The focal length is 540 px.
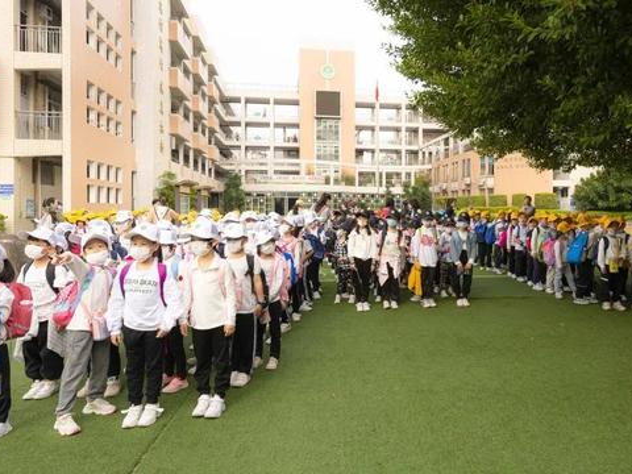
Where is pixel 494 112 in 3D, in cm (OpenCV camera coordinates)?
(257, -179, 769)

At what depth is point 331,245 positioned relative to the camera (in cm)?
1241

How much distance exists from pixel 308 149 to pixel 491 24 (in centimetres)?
6195

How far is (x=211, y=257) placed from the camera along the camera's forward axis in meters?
5.27

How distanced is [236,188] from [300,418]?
151 ft

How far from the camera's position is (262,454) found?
4.18m

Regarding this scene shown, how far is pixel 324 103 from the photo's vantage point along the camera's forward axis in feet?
219

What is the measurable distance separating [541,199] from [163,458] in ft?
139

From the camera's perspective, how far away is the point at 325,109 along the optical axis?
220ft

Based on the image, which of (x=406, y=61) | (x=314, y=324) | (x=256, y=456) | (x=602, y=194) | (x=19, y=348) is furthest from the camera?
(x=602, y=194)

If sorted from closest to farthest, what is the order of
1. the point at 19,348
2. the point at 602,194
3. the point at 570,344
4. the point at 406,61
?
the point at 19,348 → the point at 570,344 → the point at 406,61 → the point at 602,194

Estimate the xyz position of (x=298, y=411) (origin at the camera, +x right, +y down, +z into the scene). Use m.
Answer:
(-0.16, 1.61, 5.03)

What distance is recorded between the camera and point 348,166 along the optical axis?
65.2m

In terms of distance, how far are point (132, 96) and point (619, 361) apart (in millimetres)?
27492

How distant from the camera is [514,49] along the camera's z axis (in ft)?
19.7

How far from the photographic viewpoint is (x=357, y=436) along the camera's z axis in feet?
14.6

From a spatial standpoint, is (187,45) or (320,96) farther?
(320,96)

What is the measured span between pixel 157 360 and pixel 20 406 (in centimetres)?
158

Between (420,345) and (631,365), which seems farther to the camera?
(420,345)

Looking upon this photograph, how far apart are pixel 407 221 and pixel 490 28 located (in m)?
5.91

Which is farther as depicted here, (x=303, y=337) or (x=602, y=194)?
(x=602, y=194)

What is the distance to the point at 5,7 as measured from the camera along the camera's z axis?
1916 centimetres

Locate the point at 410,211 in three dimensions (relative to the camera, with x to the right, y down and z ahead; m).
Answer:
(2.66, -0.73, 15.21)
